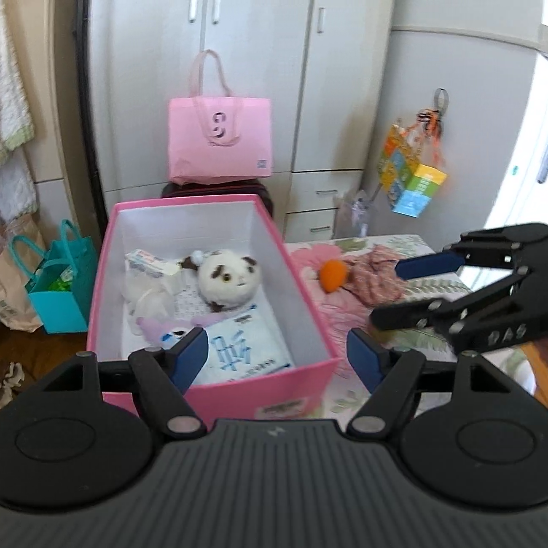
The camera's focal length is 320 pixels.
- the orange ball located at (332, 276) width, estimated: 4.9 centimetres
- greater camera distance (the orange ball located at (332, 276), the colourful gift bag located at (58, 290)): The colourful gift bag
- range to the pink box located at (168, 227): 43.3 centimetres
